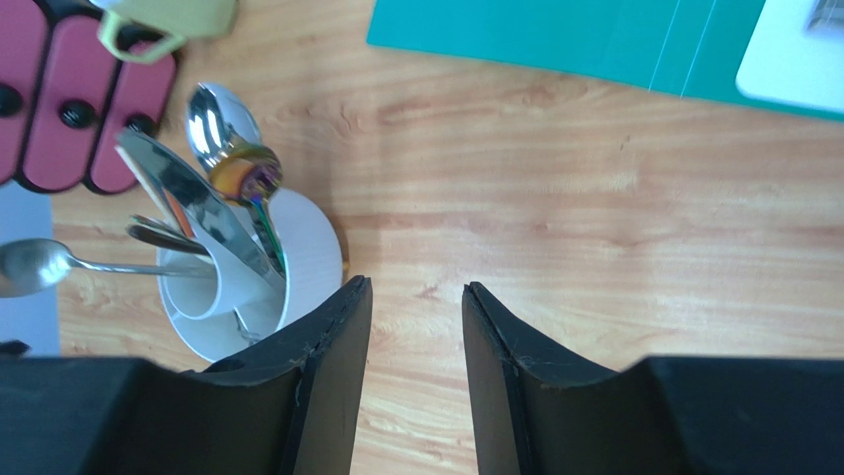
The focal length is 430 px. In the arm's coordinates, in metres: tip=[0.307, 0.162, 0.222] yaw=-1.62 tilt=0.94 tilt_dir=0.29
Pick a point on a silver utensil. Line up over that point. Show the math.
Silver utensil: pixel (39, 261)
Where the gripper would land: (526, 252)
Gap right in the image: about -0.279 m
Gap up in the image: about 0.000 m
Image right, in the arm's axes = (cos(yaw), sin(yaw)) = (cos(-1.62), sin(-1.62)) = (-0.049, -0.999)
Image up, in the arm's axes = (-sin(yaw), cos(yaw)) = (0.999, -0.049)
Move = gap right * image right + gap up * image up = -0.279 * (-0.049, -0.999) + 0.000 * (0.999, -0.049) = (0.014, 0.279) m
New position = tip + move = (0.307, 0.162) + (0.014, 0.279) = (0.321, 0.441) m
Distance to move = sqrt(0.014^2 + 0.279^2) = 0.279 m
Lined up before the move (within 0.02 m)? 0.279 >= 0.02, so no
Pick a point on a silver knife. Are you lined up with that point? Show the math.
Silver knife: pixel (171, 173)
Where the gripper would land: (526, 252)
Gap right in the image: about -0.240 m
Gap up in the image: about 0.062 m
Image right, in the arm's axes = (cos(yaw), sin(yaw)) = (cos(-1.62), sin(-1.62)) = (-0.049, -0.999)
Image up, in the arm's axes = (-sin(yaw), cos(yaw)) = (0.999, -0.049)
Move = gap right * image right + gap up * image up = -0.240 * (-0.049, -0.999) + 0.062 * (0.999, -0.049) = (0.074, 0.237) m
New position = tip + move = (0.307, 0.162) + (0.074, 0.237) = (0.381, 0.399) m
Distance to move = sqrt(0.074^2 + 0.237^2) = 0.248 m
Lined up (within 0.02 m)? 0.248 >= 0.02, so no
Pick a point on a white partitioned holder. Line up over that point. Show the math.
White partitioned holder: pixel (212, 335)
Where the gripper would land: (526, 252)
Gap right in the image: about -0.252 m
Gap up in the image: about -0.071 m
Image right, in the arm's axes = (cos(yaw), sin(yaw)) = (cos(-1.62), sin(-1.62)) = (-0.049, -0.999)
Image up, in the arm's axes = (-sin(yaw), cos(yaw)) = (0.999, -0.049)
Move = gap right * image right + gap up * image up = -0.252 * (-0.049, -0.999) + (-0.071) * (0.999, -0.049) = (-0.059, 0.255) m
New position = tip + move = (0.307, 0.162) + (-0.059, 0.255) = (0.248, 0.417) m
Distance to move = sqrt((-0.059)^2 + 0.255^2) = 0.262 m
Lined up before the move (within 0.02 m)? 0.262 >= 0.02, so no
